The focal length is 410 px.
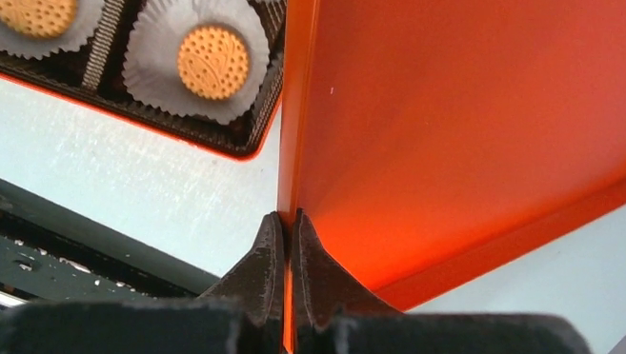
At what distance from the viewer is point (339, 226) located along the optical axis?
16.6cm

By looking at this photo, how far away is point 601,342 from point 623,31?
41.6 centimetres

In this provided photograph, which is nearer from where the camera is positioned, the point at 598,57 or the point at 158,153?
the point at 598,57

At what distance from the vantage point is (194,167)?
310 mm

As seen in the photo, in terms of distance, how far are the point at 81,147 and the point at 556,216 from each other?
1.086 feet

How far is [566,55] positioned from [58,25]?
11.03 inches

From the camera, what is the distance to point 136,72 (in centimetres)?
26.0

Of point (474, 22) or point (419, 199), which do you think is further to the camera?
point (419, 199)

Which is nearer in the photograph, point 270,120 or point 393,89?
point 393,89

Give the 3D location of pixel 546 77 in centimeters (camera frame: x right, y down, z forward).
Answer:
(10.8, -4.6, 19.5)

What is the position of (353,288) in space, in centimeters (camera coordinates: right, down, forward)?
(0.8, 2.2, 8.3)

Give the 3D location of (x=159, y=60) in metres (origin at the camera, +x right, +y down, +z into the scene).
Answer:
(-0.103, -0.078, 0.269)

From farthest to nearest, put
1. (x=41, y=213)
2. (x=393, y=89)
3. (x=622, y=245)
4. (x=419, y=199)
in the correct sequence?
(x=622, y=245) > (x=41, y=213) > (x=419, y=199) > (x=393, y=89)

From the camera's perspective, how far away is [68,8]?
24.1 cm

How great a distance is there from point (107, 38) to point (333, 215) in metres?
0.170

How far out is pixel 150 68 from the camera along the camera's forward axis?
0.267m

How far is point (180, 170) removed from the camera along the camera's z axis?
0.309 metres

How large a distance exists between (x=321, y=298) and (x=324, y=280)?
0.036 feet

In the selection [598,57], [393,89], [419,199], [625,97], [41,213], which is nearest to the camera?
[393,89]

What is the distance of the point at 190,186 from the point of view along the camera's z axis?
0.314 meters

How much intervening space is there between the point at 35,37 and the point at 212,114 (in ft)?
0.384

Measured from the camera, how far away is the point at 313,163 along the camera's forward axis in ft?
0.459

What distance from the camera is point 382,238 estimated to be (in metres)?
0.188
